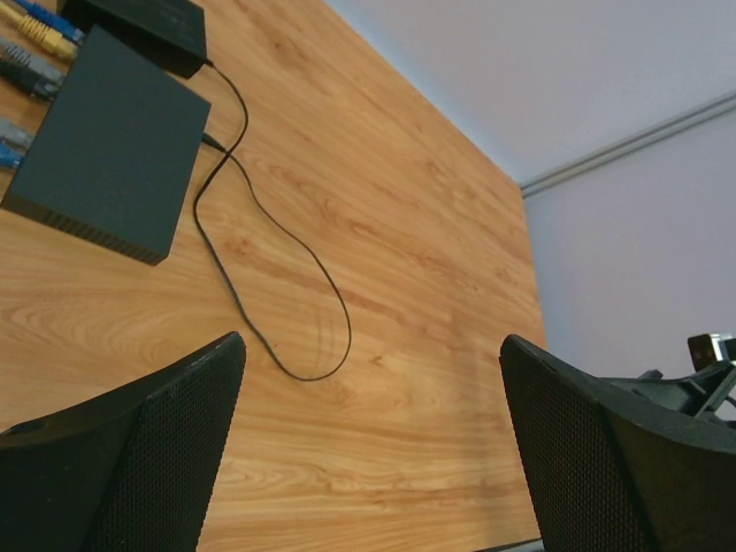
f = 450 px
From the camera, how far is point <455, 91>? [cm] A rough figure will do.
Approximately 80 cm.
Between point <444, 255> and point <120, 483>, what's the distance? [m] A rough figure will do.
Approximately 0.63 m.
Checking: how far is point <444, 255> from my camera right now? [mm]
Approximately 687 mm.
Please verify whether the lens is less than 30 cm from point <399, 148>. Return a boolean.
False
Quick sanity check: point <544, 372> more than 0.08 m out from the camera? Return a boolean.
True
